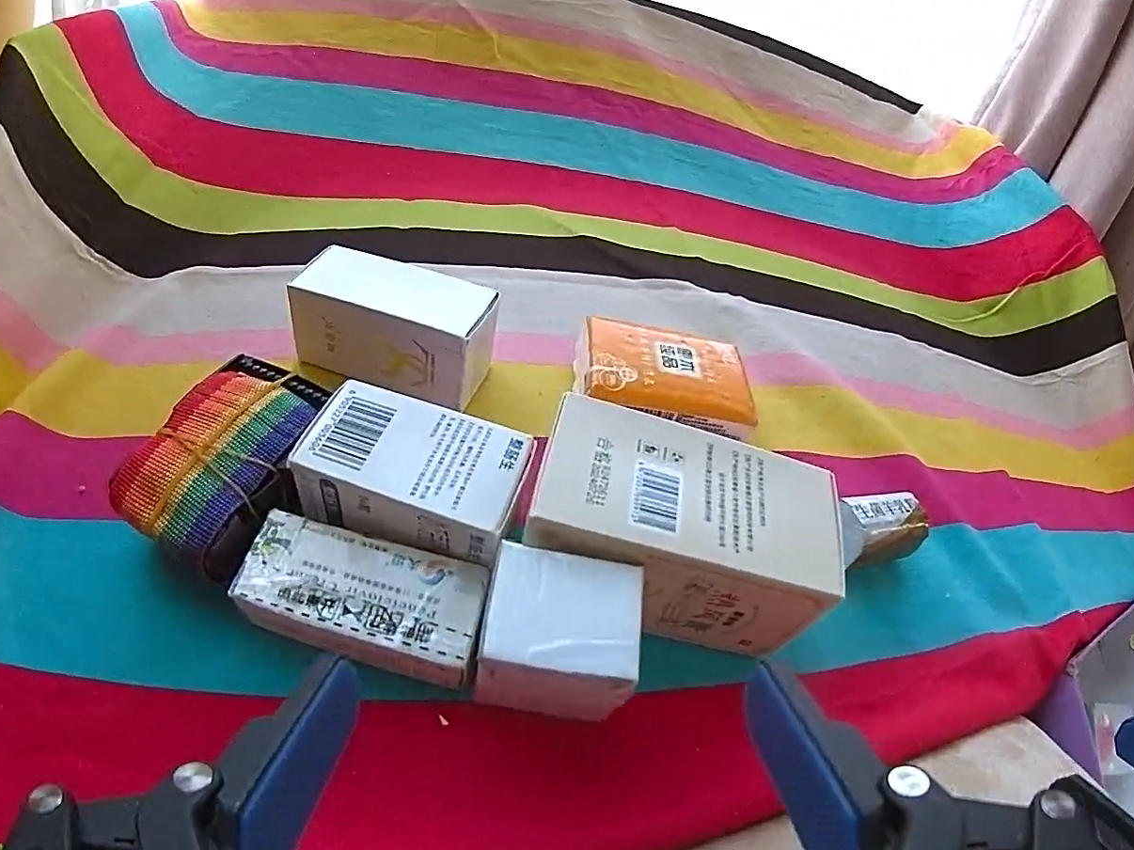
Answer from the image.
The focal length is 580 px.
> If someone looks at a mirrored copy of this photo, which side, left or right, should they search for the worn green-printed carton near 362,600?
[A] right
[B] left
A
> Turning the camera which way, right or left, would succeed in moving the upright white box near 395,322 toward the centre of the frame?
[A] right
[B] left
B
